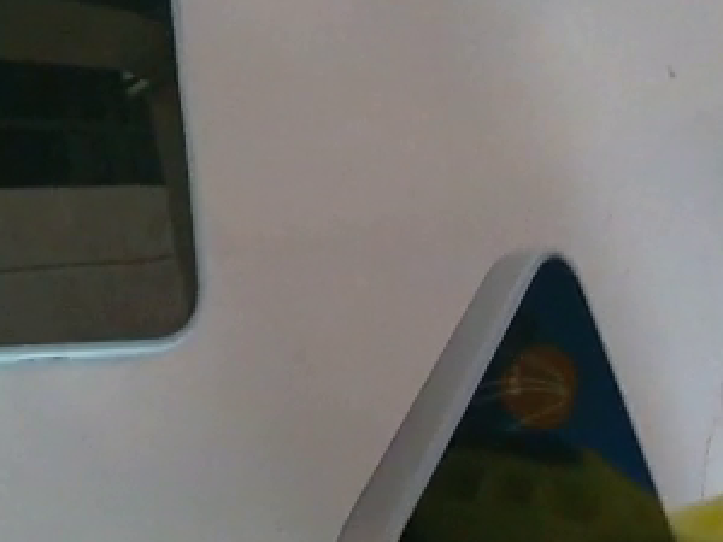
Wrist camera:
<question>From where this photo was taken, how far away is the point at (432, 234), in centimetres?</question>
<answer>26.3 centimetres or so.</answer>
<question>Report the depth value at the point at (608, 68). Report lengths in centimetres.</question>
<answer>It's 34.5 centimetres away.</answer>
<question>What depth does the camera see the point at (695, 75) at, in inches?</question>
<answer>15.5 inches from the camera.</answer>
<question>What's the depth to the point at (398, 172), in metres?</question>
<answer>Roughly 0.258 metres from the viewpoint.</answer>
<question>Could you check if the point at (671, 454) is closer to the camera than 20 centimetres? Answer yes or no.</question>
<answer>No.</answer>
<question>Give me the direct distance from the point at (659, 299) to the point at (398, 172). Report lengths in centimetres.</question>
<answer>About 13.4 centimetres apart.</answer>
